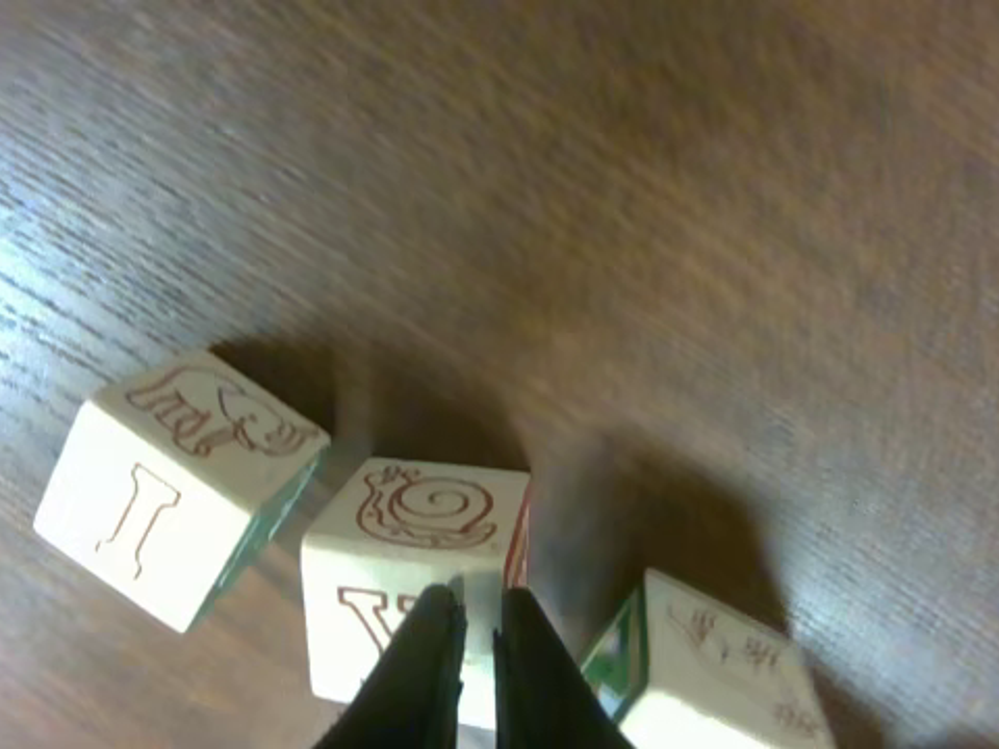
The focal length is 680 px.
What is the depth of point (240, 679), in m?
0.150
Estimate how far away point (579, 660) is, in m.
0.130
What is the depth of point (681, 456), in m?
0.114
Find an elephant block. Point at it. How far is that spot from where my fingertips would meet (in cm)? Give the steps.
Where the fingertips would meet: at (473, 621), depth ≈ 9.5 cm
Elephant block: at (186, 465), depth ≈ 9.9 cm
Ahead = object depth − fingertip depth = 9.9 − 9.5 = 0.4 cm
Right of the fingertips ≈ -4.2 cm
Down from the fingertips ≈ -2.1 cm
Distance = √(ahead² + right² + down²) = √(0.4² + (-4.2)² + (-2.1)²) = 4.7 cm
